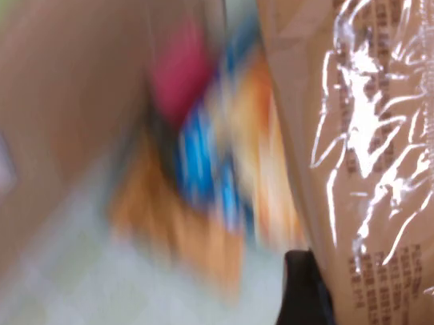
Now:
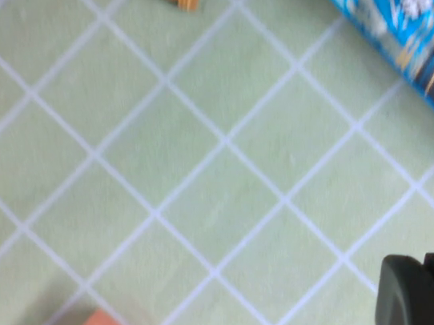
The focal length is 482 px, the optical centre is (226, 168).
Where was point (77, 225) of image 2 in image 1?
out of view
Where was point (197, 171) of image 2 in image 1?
out of view
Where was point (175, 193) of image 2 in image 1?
out of view
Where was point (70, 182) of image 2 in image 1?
out of view
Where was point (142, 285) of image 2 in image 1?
out of view
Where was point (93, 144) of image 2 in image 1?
out of view
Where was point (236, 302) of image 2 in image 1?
out of view
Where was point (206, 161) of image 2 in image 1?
out of view
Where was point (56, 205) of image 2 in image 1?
out of view
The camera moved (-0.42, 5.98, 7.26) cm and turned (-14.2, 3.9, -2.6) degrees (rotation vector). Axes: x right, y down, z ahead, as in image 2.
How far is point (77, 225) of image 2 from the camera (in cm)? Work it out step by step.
Match in image 1: out of view, so can't triangulate
Estimated depth ~ 23.0 cm
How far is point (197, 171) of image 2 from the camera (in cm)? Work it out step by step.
Match in image 1: out of view, so can't triangulate
Estimated depth ~ 23.1 cm
